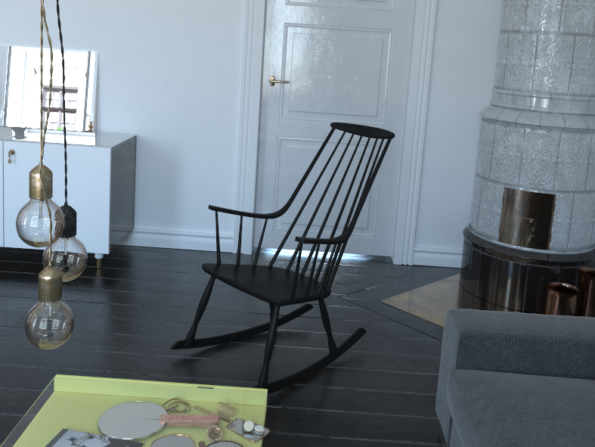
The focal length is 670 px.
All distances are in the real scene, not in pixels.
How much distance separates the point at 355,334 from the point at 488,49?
2038 mm

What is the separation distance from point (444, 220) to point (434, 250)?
21 cm

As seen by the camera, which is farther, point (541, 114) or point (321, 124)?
point (321, 124)

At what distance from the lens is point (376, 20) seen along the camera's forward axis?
4.04 metres

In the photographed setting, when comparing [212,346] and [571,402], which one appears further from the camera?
[212,346]

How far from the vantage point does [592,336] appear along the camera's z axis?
7.29 ft

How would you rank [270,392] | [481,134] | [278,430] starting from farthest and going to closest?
[481,134], [270,392], [278,430]

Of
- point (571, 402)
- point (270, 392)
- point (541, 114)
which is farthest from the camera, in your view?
point (541, 114)

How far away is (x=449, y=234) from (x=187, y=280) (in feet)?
5.57

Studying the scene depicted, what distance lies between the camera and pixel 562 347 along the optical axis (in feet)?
7.21

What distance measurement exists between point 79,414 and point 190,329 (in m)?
6.78

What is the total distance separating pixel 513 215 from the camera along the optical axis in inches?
144

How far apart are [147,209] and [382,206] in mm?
1533

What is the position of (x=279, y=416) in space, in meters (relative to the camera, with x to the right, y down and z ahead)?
(-0.07, 0.71, 2.56)

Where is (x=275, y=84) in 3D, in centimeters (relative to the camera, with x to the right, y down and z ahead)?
(-14, -88, 416)

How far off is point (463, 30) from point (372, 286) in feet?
5.42

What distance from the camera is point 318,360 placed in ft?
9.58

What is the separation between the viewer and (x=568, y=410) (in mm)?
1954

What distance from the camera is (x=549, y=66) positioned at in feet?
11.3

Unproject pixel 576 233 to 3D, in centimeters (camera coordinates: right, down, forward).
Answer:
(151, 5, 362)

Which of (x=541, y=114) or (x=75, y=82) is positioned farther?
(x=75, y=82)

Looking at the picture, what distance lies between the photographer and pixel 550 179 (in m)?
3.52

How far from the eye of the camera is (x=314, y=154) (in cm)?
427
